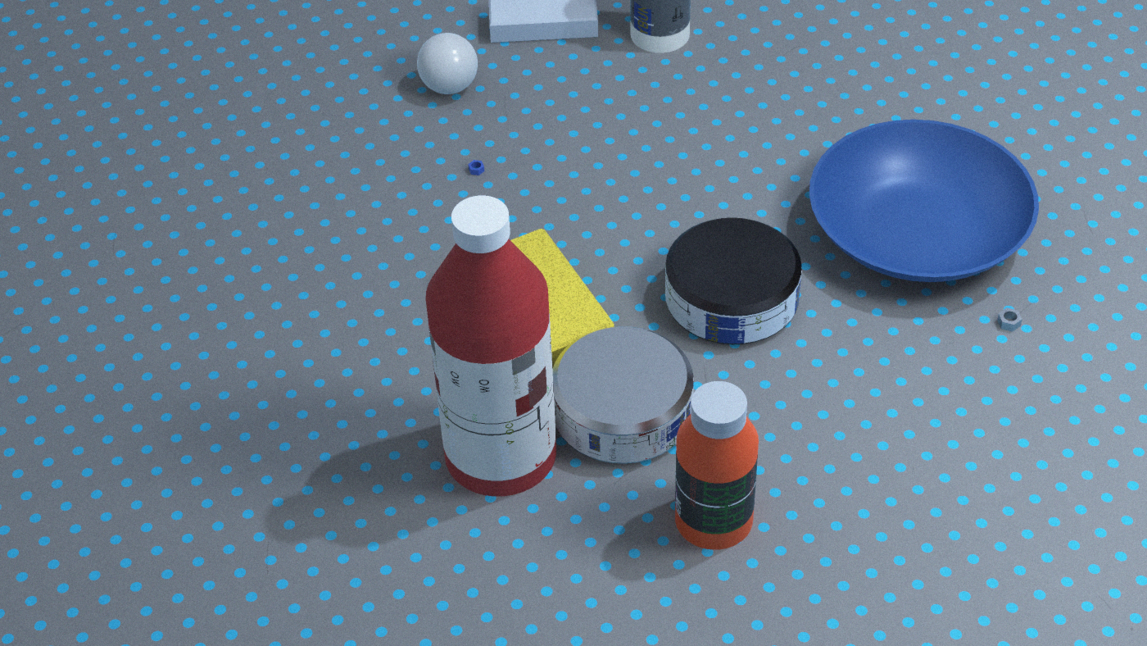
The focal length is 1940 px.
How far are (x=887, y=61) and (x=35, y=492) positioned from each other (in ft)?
2.170

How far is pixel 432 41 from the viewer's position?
1354 mm

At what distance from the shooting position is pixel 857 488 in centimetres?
113.0

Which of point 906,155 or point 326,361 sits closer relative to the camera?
point 326,361

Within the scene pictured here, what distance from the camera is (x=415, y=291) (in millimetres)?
1247

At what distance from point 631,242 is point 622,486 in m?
0.202

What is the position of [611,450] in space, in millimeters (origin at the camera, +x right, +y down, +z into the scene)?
(22, 75, 1134)

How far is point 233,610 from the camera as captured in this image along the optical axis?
42.68 inches

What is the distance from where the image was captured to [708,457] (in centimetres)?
104.8

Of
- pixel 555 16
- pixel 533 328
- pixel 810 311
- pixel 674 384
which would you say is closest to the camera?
pixel 533 328

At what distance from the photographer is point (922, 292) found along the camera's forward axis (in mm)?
1235

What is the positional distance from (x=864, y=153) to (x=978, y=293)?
0.129 metres

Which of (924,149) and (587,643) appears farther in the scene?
(924,149)

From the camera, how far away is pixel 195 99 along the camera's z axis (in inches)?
54.35

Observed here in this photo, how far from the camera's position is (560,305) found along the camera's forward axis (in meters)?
1.201

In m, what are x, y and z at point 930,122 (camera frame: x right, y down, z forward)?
(0.238, -0.134, 1.294)

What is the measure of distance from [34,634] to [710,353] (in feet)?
1.424

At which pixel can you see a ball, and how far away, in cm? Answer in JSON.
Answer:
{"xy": [447, 63], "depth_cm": 134.6}
